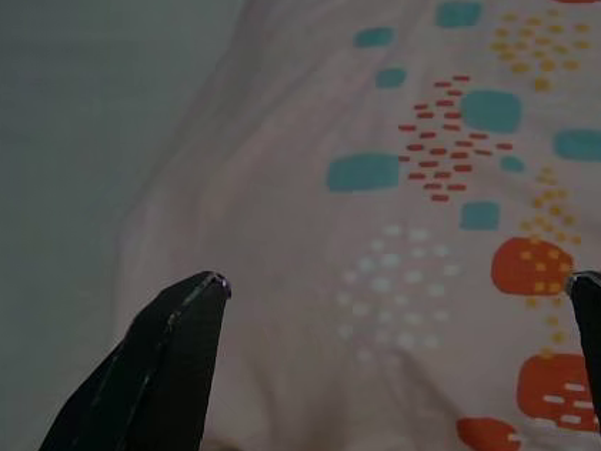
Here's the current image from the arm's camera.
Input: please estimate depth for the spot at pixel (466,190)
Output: Maybe 28.4 cm.
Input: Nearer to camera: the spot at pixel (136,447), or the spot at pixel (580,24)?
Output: The spot at pixel (136,447) is in front.
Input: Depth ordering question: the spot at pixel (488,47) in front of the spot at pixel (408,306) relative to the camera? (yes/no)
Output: No
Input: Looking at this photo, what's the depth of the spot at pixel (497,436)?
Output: 25.8 cm or so.
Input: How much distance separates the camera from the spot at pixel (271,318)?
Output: The depth is 29.2 cm.
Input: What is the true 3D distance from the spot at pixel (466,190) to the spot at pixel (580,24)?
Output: Looks like 12.5 cm.
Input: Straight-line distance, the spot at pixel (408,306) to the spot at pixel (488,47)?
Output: roughly 15.4 cm
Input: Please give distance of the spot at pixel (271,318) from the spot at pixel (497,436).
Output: approx 11.9 cm
